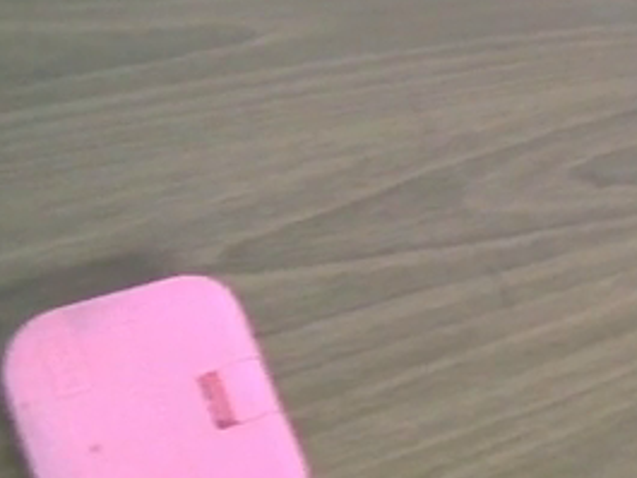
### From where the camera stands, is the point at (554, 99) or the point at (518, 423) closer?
The point at (518, 423).

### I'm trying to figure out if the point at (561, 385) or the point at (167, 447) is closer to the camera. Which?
The point at (167, 447).

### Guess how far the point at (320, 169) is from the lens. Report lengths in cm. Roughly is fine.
28 cm.

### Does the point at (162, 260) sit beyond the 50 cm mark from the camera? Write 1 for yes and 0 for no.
0

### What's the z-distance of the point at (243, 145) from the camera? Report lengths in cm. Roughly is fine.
28 cm.

